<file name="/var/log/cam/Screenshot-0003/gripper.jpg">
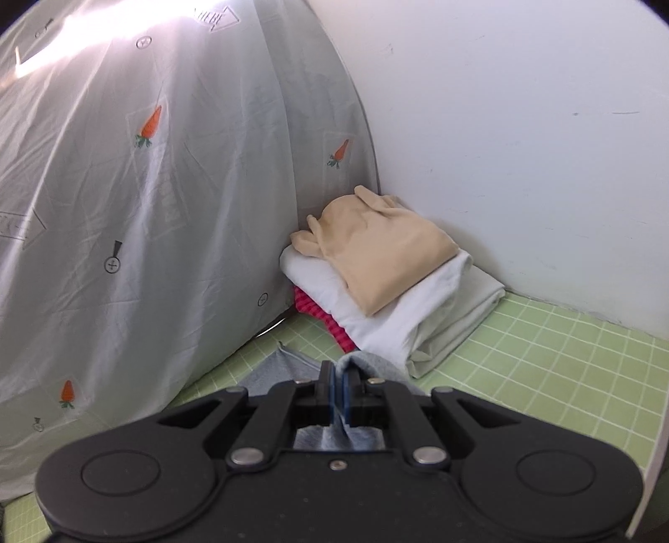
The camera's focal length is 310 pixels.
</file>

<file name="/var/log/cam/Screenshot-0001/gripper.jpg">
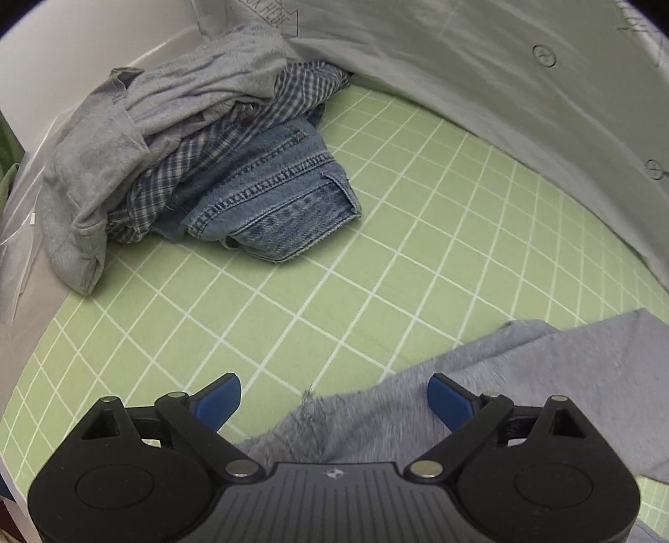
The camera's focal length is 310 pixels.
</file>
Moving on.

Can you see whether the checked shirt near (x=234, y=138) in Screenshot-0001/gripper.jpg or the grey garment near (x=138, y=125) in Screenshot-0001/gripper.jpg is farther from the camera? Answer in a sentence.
The checked shirt lies farther out.
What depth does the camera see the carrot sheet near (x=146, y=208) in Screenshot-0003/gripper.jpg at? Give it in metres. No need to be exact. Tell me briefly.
Roughly 0.40 meters.
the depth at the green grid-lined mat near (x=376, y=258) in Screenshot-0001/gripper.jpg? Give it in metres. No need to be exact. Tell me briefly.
0.26 meters or so.
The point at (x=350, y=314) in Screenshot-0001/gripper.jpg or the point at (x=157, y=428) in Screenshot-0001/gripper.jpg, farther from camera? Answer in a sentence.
The point at (x=350, y=314) in Screenshot-0001/gripper.jpg is deeper.
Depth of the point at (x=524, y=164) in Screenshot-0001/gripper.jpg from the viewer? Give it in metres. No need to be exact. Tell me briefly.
Roughly 0.33 meters.
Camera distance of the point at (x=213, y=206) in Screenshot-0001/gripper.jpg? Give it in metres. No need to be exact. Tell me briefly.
About 0.23 meters from the camera.
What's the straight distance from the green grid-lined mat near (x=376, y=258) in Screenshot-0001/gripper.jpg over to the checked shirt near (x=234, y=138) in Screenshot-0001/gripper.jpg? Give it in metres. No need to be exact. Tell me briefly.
Close to 0.16 meters.
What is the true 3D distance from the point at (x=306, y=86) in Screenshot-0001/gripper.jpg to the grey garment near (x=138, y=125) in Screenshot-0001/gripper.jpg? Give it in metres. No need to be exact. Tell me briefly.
About 0.19 meters, straight-line.
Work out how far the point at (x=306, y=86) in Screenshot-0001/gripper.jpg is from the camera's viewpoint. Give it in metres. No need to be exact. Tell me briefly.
0.28 meters or so.
